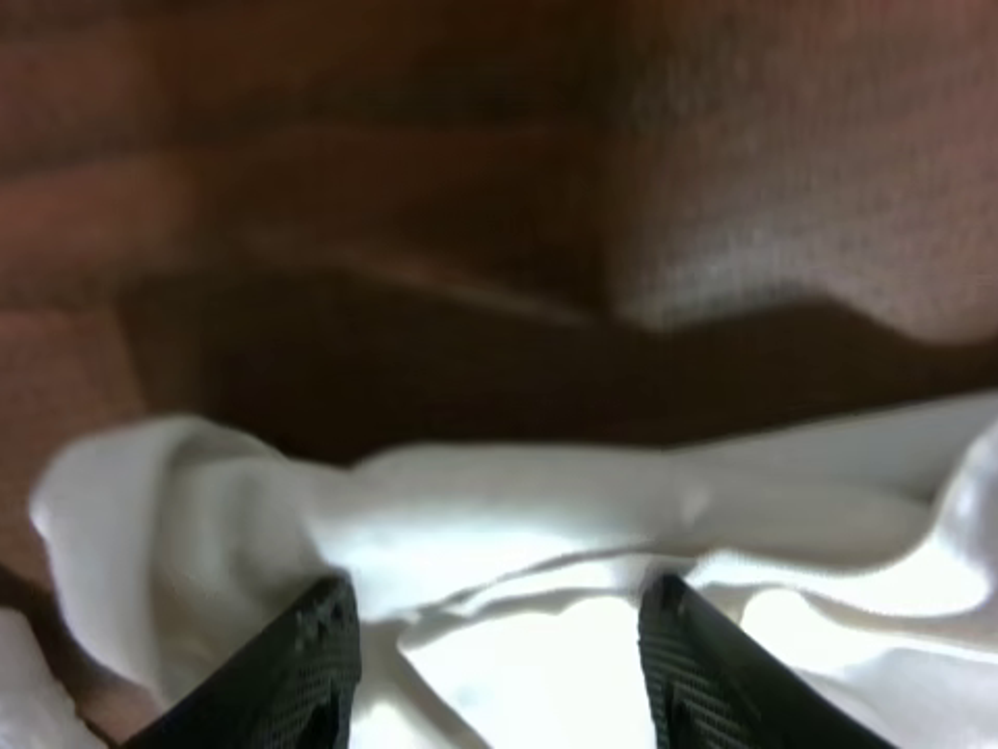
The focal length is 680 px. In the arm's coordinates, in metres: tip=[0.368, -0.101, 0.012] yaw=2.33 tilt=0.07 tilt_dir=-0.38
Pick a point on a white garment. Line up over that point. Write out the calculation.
White garment: pixel (963, 616)
Spot straight below the gripper: (496, 574)
Offset right in the image ≈ 0.069 m
Offset up in the image ≈ -0.002 m
Image right, in the arm's axes = (cos(yaw), sin(yaw)) = (cos(2.33), sin(2.33)) = (-0.688, 0.725)
Image up, in the arm's axes = (-sin(yaw), cos(yaw)) = (-0.725, -0.688)
Move = offset right × image right + offset up × image up = 0.069 × (-0.688, 0.725) + (-0.002) × (-0.725, -0.688) = (-0.046, 0.051) m
Target = tip + move = (0.368, -0.101) + (-0.046, 0.051) = (0.322, -0.050) m
Length of the move = √((-0.046)² + 0.051²) = 0.069 m
Lined up to begin with (within 0.02 m)? 0.069 ≥ 0.02, so no
